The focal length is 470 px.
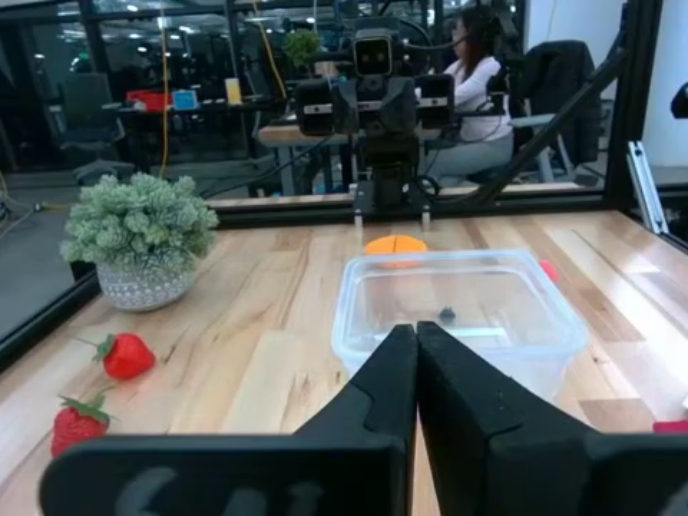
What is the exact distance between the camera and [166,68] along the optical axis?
408.4 cm

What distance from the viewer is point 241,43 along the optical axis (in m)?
4.086

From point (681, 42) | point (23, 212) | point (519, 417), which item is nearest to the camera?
point (519, 417)

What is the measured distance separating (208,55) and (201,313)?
13.764 feet

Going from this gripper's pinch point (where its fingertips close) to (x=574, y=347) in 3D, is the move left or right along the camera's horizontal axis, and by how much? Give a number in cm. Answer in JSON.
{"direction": "right", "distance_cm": 12.5}

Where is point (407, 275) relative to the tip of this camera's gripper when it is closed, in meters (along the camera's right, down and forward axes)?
(0.044, -0.003, 0.323)

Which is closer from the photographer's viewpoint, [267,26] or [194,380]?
[194,380]

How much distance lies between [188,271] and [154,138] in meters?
4.202

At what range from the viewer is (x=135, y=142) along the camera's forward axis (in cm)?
414.2

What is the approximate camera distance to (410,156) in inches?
27.93

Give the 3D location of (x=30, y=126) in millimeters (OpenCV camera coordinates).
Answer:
(-2774, -1162, 4258)

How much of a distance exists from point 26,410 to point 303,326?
23.4 centimetres

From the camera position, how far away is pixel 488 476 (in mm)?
57

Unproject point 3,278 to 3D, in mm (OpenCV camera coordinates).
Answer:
(-1961, 122, 2768)

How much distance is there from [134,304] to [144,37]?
4.324 m

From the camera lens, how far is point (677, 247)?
1.845 ft

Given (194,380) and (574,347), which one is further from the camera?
(194,380)

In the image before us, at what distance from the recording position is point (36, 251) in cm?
315.1

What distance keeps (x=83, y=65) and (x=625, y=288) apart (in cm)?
474.6

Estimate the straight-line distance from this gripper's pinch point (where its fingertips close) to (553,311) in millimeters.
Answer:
268

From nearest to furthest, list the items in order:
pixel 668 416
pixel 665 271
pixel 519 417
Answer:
pixel 519 417, pixel 668 416, pixel 665 271

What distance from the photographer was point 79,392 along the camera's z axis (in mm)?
394

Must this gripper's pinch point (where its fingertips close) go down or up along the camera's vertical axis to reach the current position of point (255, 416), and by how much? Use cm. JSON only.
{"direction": "down", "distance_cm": 9.7}

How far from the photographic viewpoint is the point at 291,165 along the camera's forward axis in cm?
205.3

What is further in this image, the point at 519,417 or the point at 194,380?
the point at 194,380

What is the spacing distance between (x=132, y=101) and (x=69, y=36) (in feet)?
2.596

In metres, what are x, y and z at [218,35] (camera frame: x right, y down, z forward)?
(-1.079, -1.925, 4.078)
